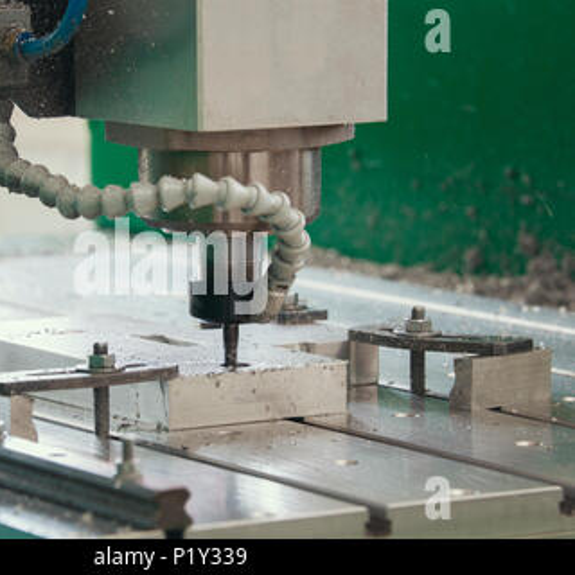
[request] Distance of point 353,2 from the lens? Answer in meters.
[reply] 2.23 m
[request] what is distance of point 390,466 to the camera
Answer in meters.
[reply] 2.19 m
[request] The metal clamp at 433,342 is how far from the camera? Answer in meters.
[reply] 2.47 m
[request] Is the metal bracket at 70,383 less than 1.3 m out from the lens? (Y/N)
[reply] N
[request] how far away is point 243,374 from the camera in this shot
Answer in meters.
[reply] 2.33 m
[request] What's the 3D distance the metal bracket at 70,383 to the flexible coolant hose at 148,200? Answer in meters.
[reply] 0.19 m
